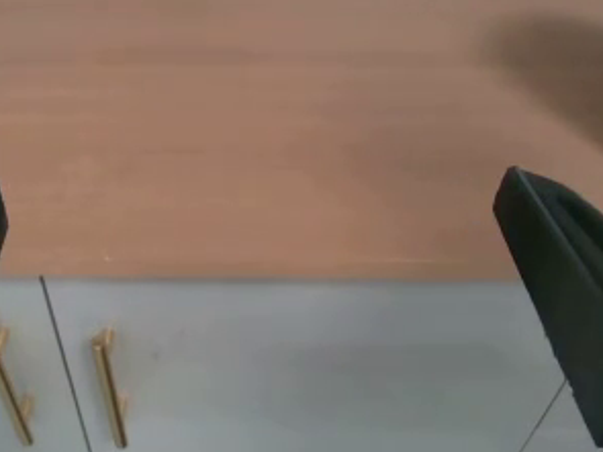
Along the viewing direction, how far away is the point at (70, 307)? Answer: about 445 millimeters
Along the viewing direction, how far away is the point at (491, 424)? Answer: about 623 millimeters
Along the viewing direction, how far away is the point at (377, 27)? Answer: about 661 millimeters
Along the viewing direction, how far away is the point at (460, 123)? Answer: about 545 millimeters
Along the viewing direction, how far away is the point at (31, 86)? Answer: about 542 millimeters
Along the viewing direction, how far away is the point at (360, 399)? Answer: about 571 millimeters
